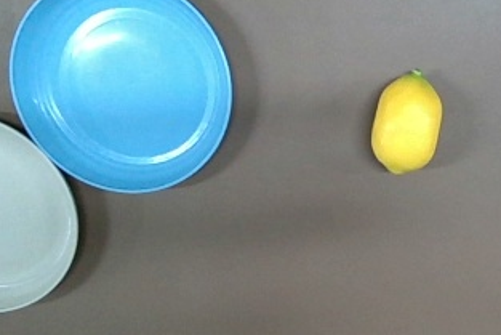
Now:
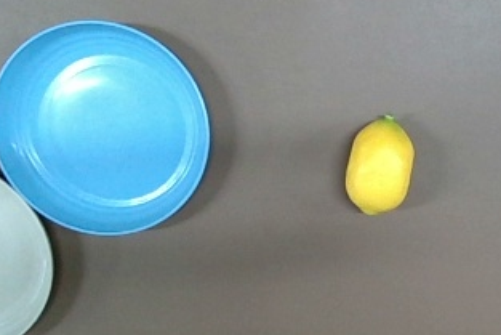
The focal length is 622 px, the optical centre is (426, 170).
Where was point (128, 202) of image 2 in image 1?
[151, 160]
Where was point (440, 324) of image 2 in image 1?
[468, 286]
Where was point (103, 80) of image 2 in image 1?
[123, 35]
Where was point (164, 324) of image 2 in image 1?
[189, 283]
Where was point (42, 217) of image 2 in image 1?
[65, 174]
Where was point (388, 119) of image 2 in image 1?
[415, 74]
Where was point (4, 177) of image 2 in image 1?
[26, 133]
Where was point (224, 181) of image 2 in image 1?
[248, 139]
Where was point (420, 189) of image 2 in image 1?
[448, 148]
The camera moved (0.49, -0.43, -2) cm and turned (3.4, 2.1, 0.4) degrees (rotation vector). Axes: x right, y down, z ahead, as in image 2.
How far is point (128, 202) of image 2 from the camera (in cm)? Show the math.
Same point in image 1: (151, 160)
Lens distortion: small
Corrected for the turn = (151, 160) rotated by (-3.4, -2.1, -0.4) degrees = (123, 199)
Parallax in x = 123 - 128 = -5 px, too small to triangulate
Depth by eye ~ 58.8 cm
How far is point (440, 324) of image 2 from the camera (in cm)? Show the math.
Same point in image 1: (468, 286)
Lens distortion: small
Corrected for the turn = (468, 286) rotated by (-3.4, -2.1, -0.4) degrees = (446, 324)
Parallax in x = 446 - 440 = 6 px, too small to triangulate
Depth by eye ~ 63.0 cm
